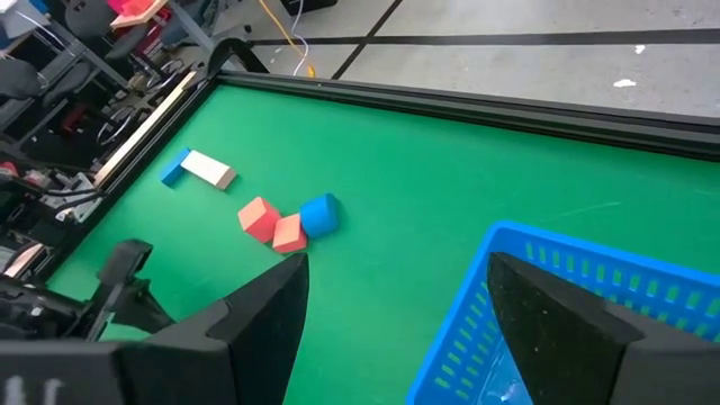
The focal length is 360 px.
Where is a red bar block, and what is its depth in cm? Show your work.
Position in the image: (259, 215)
Edges: (245, 207), (273, 231)
Size in pixels = √((273 − 245)² + (231 − 207)²) = 37 px
Physical size ≈ 3.8 cm
Depth = focal length × physical size ÷ size in pixels = 360 × 3.8 ÷ 37 = 37.0 cm
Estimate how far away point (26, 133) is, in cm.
311.9
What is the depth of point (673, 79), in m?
1.132
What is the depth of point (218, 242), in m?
0.412
